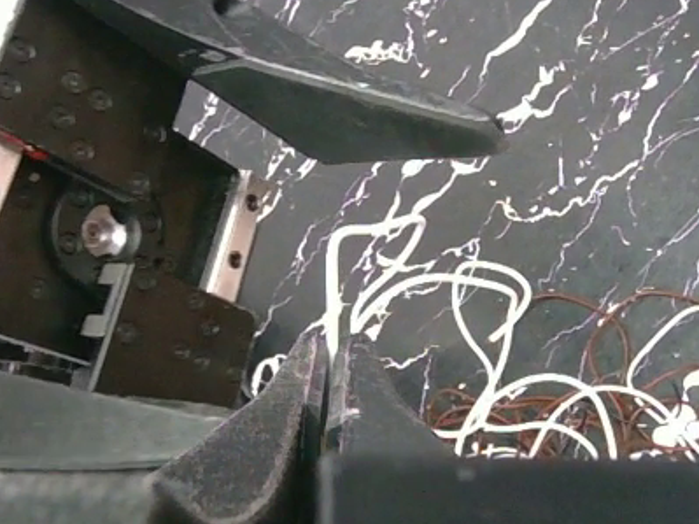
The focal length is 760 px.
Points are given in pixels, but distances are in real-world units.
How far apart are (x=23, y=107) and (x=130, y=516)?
174 mm

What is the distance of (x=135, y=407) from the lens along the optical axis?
6.94 inches

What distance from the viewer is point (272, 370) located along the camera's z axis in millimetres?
507

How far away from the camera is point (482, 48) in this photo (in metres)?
0.475

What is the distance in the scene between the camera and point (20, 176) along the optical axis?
195mm

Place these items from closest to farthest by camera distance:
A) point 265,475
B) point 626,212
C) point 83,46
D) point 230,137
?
point 265,475 < point 83,46 < point 626,212 < point 230,137

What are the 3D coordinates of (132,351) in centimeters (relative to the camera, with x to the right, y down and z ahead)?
(-5.8, 2.4, 20.6)

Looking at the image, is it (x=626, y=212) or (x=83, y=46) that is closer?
(x=83, y=46)

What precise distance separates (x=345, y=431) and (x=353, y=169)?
429 millimetres

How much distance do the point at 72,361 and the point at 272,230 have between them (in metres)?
0.340

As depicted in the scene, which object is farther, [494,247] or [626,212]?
[494,247]

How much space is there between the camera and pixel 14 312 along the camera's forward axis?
195mm

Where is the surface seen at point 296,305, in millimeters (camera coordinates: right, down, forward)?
(-35, 29, 509)

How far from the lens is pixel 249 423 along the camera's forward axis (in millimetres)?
95

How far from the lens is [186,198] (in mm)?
235

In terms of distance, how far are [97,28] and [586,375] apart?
11.40 inches

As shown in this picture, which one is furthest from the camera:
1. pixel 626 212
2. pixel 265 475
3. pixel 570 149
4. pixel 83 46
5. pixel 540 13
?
pixel 540 13

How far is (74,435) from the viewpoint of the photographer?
0.170 m

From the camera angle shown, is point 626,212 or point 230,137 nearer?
point 626,212

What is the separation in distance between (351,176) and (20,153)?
13.08 inches

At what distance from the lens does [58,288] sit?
203mm

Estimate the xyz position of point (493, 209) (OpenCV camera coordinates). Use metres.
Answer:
(0.084, -0.031, 0.441)
